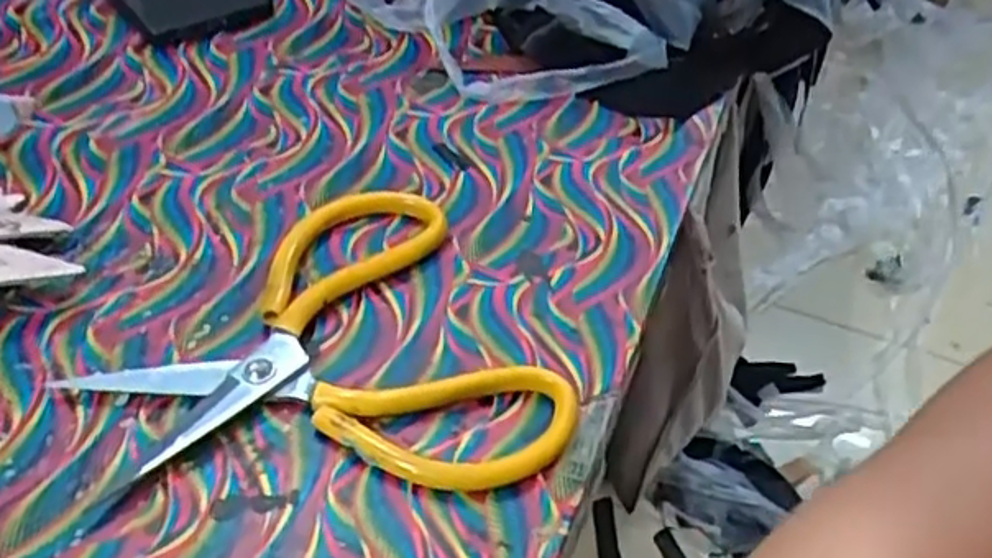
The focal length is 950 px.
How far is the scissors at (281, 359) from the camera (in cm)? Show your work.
Edges: (49, 385), (575, 389)
Actual span parallel to the image plane ≈ 21.4 cm
Span in the image = √((575 - 49)² + (389 - 385)²) = 526 px
Depth = focal length · actual span / span in the image = 950 · 21.4 / 526 = 38.7 cm
